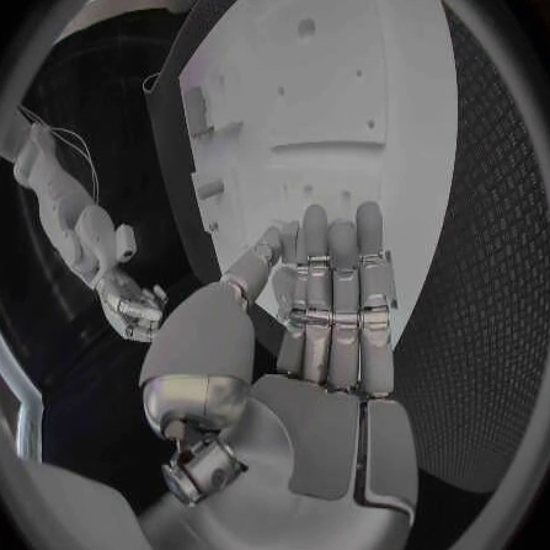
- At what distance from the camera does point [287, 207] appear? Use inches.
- It's roughly 6.7 inches from the lens.
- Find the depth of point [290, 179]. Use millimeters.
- Depth: 151 millimeters.
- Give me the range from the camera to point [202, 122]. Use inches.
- Close to 7.3 inches.
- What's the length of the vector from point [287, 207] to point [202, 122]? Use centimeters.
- ~16.2 centimeters
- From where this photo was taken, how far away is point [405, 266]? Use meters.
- It's about 0.116 meters away.
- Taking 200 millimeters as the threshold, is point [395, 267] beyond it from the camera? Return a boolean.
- false
